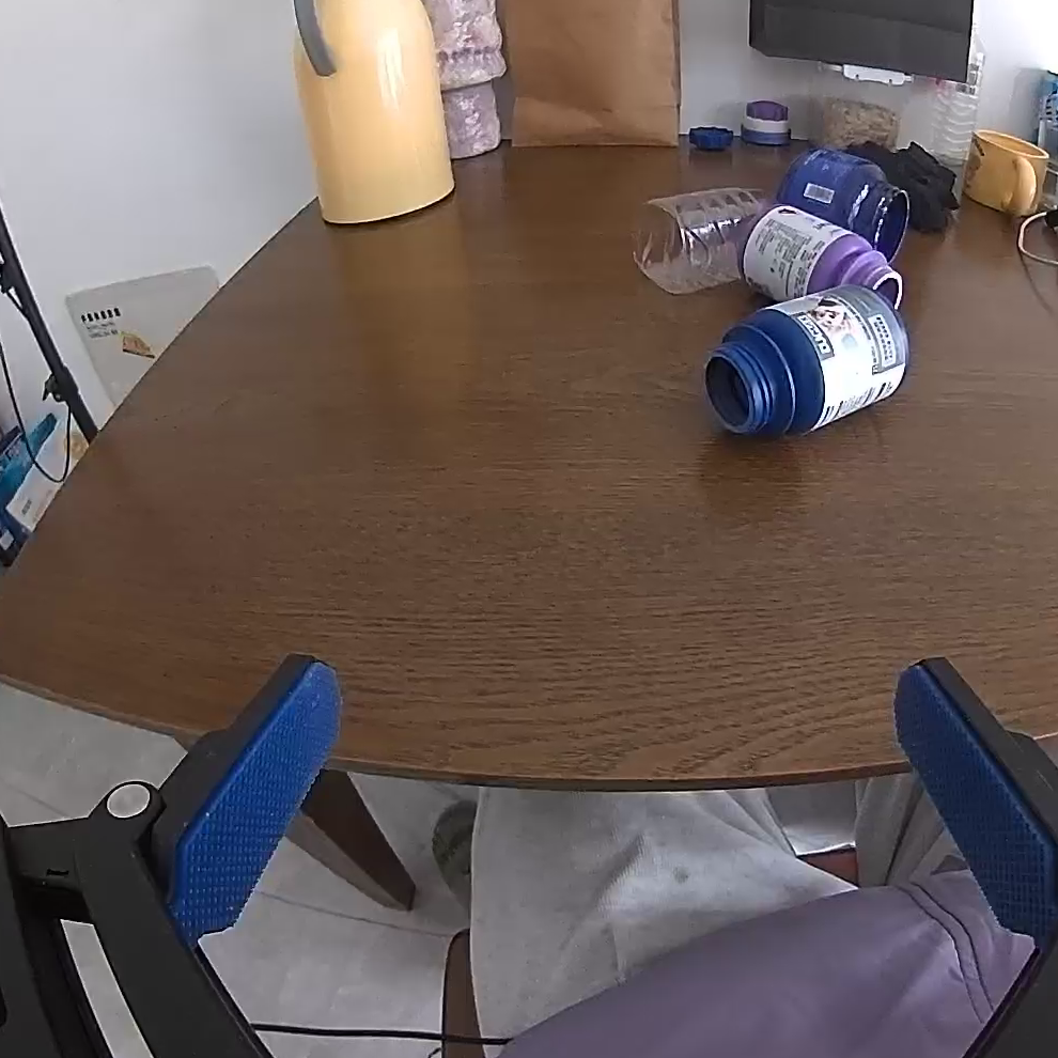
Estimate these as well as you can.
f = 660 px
Looking at the yellow thermos jug and the blue jar at [807, 361], what sits nearer the lens is the blue jar.
The physical width of the blue jar at [807, 361] comes out to 5.8 centimetres.
The range from the camera to the purple jar at [794, 251] is 37.1 centimetres.
Seen from the camera, the mustard mug lies at a depth of 56.3 centimetres.
